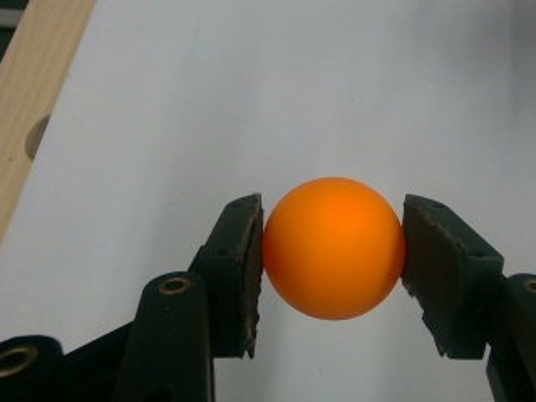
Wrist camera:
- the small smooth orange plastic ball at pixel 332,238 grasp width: 3.4 cm.
